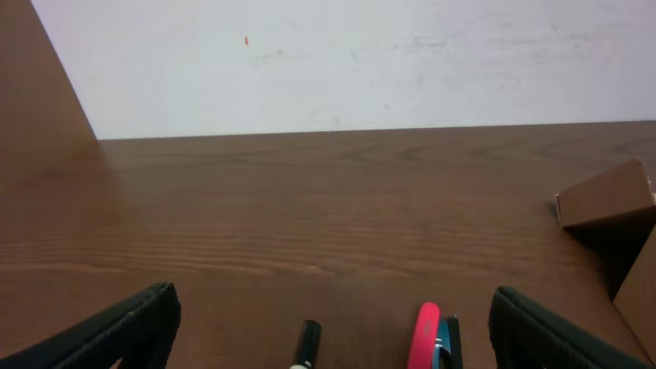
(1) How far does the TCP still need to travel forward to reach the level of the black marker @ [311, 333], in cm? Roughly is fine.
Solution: Roughly 11 centimeters ahead of the tips.
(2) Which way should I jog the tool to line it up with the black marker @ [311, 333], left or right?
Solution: From what I can see, left.
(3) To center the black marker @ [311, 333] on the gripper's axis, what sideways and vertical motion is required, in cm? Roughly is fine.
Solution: Move the gripper 1 centimeter left and 14 centimeters down.
